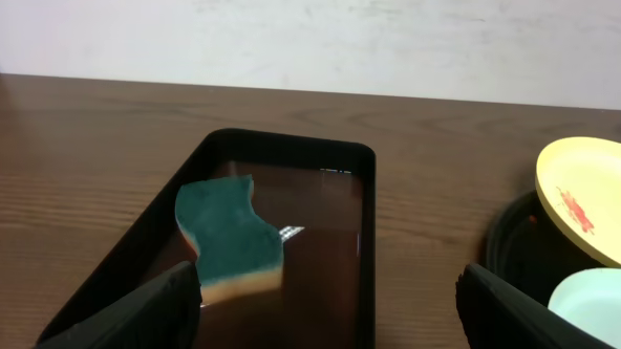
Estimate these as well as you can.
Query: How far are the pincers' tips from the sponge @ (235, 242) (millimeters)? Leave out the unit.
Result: 188
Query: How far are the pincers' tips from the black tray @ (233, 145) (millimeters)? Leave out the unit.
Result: 322
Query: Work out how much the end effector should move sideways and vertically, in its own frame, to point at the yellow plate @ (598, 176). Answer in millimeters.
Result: right 303 / down 112
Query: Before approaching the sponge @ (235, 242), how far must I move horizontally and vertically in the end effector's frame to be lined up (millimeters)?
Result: left 74 / down 102
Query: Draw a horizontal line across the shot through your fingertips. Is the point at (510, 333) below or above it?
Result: below
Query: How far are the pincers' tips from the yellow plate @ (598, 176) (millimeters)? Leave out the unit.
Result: 418
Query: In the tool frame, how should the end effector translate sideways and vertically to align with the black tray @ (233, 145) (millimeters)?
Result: left 112 / down 84
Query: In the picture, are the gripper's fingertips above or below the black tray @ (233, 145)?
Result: below
